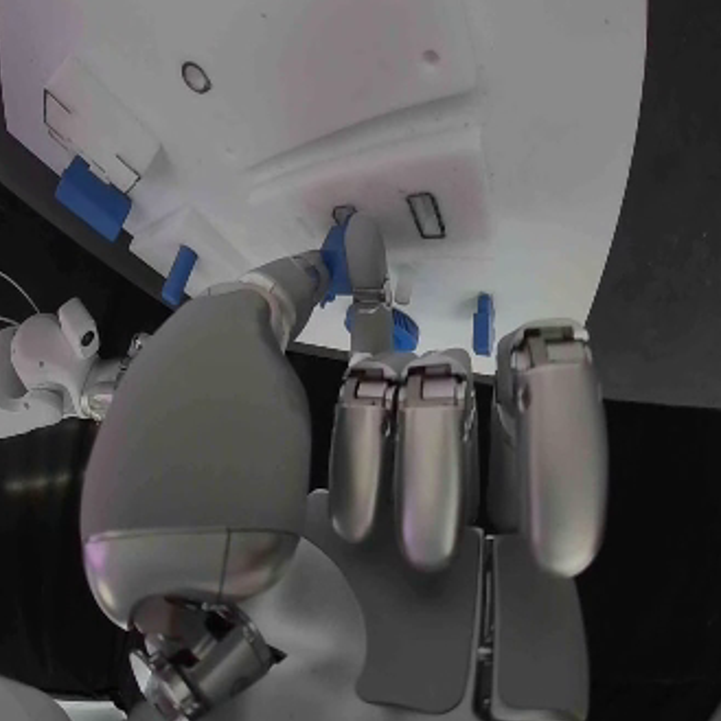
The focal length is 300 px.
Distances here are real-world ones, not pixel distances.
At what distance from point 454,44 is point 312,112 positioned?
0.160ft

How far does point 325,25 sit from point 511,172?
0.233 feet

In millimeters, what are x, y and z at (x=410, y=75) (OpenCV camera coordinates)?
(15, -60, 64)

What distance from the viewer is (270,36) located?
2.37 inches

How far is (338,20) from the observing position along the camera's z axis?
0.055m

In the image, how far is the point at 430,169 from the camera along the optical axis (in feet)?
0.298

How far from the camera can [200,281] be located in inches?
9.53

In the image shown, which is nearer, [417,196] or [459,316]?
[417,196]

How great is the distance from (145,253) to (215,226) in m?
0.116

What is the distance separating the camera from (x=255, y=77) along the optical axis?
0.240 ft

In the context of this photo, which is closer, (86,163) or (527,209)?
(527,209)

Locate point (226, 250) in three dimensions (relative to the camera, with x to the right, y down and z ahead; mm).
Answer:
(-97, -63, 194)

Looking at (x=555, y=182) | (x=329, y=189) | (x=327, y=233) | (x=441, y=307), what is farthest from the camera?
(x=441, y=307)

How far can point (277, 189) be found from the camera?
0.124m

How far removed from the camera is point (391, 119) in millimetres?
86

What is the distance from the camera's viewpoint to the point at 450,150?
0.082 meters

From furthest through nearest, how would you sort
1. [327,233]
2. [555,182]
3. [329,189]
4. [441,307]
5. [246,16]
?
[441,307] → [327,233] → [329,189] → [555,182] → [246,16]

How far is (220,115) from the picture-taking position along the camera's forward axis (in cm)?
8.9

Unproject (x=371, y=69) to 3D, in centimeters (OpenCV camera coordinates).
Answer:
(0.5, -6.3, 6.5)

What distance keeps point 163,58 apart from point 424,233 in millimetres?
118

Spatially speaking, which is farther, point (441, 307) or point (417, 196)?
point (441, 307)

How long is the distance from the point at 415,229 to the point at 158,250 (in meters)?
0.223

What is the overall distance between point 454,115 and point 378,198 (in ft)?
0.135
